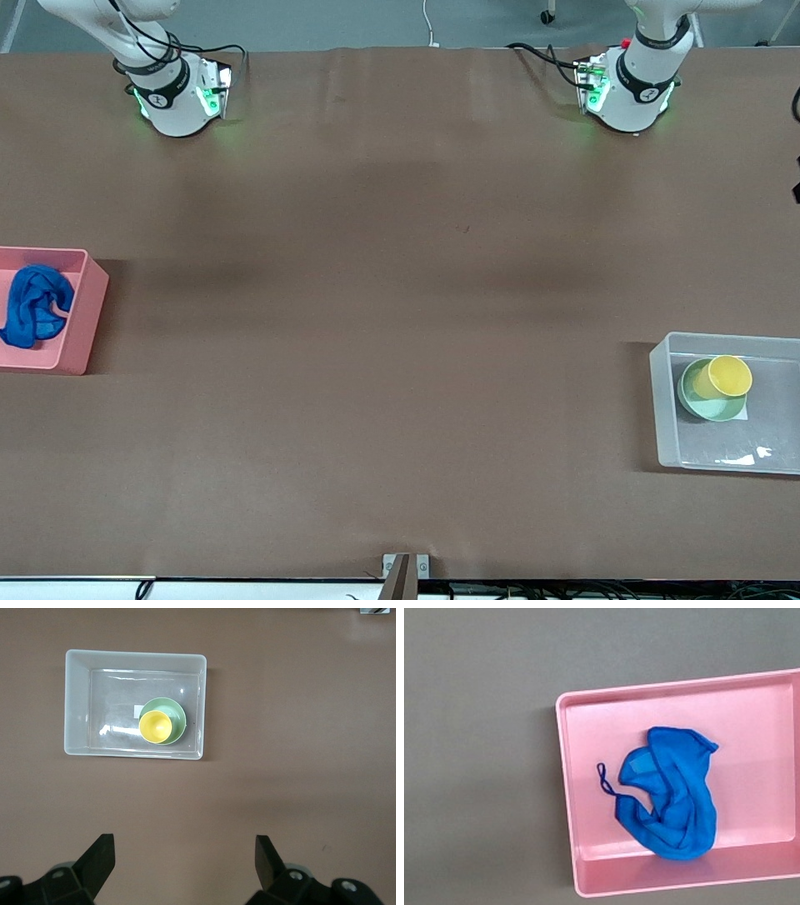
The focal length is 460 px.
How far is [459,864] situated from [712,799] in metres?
0.364

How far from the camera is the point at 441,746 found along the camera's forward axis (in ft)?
1.975

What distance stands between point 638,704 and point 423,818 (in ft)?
1.097

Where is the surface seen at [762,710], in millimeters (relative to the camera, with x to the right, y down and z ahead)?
(210, -59, 631)

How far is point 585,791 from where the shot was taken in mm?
624

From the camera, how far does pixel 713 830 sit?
0.607 m

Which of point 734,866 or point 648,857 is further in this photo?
point 648,857

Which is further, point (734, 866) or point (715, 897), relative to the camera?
point (715, 897)

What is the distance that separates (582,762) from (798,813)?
11.88 inches

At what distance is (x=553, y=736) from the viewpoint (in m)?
0.614

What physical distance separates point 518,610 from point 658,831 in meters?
0.340

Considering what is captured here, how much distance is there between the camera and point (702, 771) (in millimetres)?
605

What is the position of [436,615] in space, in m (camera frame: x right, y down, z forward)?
(-0.216, -0.184, 0.585)

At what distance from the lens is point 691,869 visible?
59.2 cm

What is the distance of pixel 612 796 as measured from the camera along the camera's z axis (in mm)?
627

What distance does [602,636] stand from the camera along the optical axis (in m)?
0.607

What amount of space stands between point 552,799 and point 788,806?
324mm

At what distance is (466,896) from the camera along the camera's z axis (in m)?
0.626

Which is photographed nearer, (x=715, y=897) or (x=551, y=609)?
(x=551, y=609)

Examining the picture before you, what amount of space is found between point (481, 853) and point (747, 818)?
37.4 centimetres

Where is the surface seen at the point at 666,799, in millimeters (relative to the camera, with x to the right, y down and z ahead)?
(84, 57, 610)
